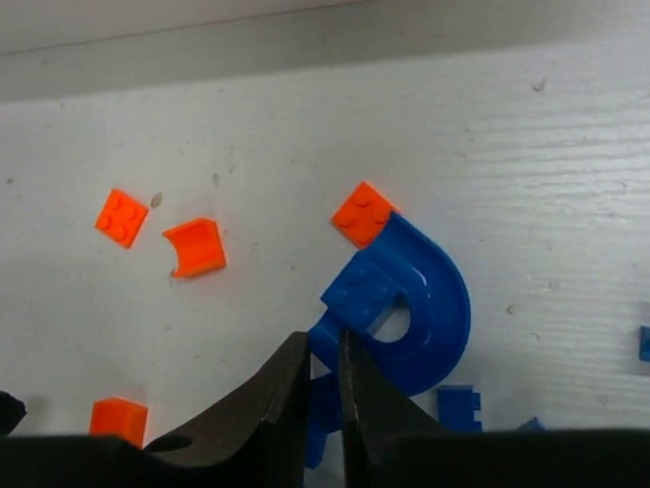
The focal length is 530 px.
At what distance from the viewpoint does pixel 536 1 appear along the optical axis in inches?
5.92

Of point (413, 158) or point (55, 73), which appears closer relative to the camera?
point (413, 158)

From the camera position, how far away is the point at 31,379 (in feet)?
0.654

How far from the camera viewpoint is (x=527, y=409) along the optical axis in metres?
0.141

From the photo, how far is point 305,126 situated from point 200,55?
1.93 inches

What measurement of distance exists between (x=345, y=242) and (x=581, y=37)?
8.8cm

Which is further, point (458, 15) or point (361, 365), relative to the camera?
point (458, 15)

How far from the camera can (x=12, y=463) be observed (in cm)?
3.3

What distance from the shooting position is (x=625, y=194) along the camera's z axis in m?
0.138

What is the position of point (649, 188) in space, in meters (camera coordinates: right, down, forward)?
(0.086, -0.015, 0.136)

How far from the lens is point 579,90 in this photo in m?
0.144

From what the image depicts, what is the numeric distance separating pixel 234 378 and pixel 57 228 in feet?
0.302

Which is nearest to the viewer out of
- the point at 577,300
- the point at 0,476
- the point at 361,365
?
the point at 0,476

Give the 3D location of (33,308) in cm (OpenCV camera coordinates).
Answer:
(-11.1, 2.5, 20.2)

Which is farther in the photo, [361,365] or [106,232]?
[106,232]

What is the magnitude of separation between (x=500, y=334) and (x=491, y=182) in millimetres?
44

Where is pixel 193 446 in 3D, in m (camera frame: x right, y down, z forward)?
(-0.018, 0.028, 0.071)

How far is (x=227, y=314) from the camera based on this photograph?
17.4 centimetres

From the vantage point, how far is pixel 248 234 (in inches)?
6.86

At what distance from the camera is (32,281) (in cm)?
20.3

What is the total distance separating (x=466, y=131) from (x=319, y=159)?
4.6 cm

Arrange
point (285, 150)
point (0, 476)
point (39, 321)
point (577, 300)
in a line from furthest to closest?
point (39, 321), point (285, 150), point (577, 300), point (0, 476)

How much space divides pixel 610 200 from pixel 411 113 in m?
0.061
